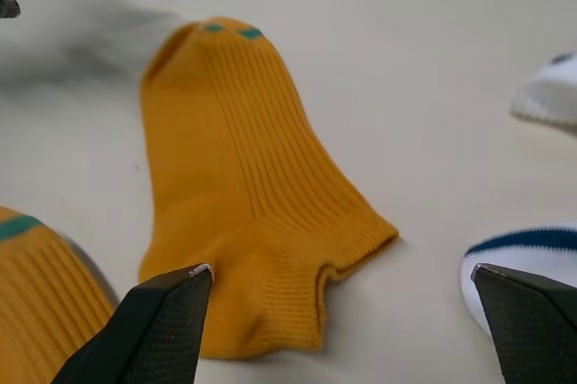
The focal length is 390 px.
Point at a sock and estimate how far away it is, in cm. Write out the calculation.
Pixel: (254, 202)
Edges: (143, 260), (319, 142)
Apparent size = sqrt((319 - 143)^2 + (260 - 142)^2) = 212 px
Actual size: about 9.7 cm
Distance from the camera = focal length * actual size / apparent size = 390 * 9.7 / 212 = 17.8 cm
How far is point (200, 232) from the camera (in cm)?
16.5
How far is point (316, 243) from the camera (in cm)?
15.4
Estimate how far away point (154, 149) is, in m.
0.20
